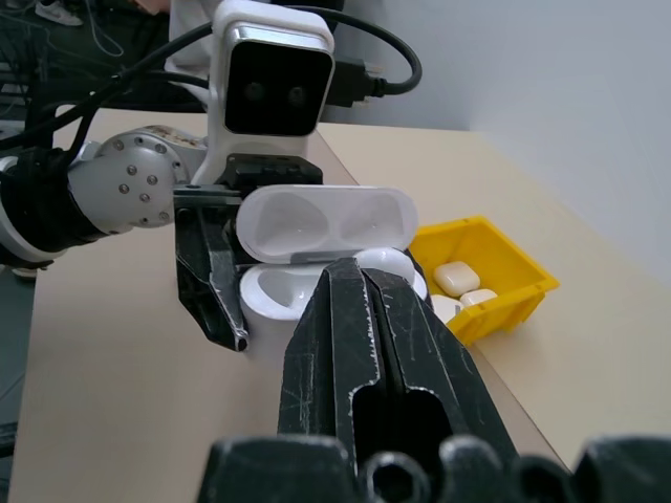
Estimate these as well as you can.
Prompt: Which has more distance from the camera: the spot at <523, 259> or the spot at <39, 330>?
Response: spot at <523, 259>

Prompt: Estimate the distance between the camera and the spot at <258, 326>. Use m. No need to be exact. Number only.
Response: 0.11

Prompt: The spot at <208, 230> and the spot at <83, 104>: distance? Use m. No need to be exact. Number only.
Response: 0.13

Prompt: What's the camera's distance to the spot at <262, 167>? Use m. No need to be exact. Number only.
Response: 0.18

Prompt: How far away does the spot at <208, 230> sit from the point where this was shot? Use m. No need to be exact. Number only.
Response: 0.14

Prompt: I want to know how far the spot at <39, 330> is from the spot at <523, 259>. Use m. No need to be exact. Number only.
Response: 0.44

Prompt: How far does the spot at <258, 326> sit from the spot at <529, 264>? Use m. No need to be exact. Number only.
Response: 0.38

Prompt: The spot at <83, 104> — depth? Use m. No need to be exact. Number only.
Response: 0.21

